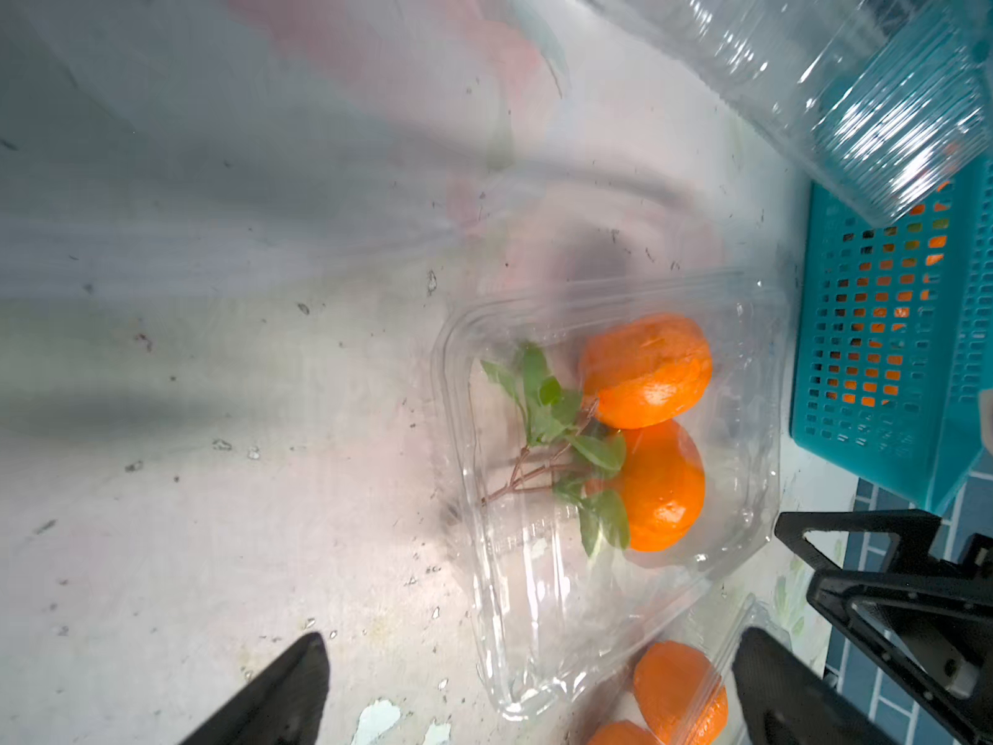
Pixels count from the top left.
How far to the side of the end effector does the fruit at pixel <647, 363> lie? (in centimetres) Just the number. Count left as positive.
-5.7
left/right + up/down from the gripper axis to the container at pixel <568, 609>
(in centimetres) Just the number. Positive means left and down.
-2.0, 12.3
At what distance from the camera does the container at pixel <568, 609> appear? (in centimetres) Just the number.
24.0
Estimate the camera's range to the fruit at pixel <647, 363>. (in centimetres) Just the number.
20.9
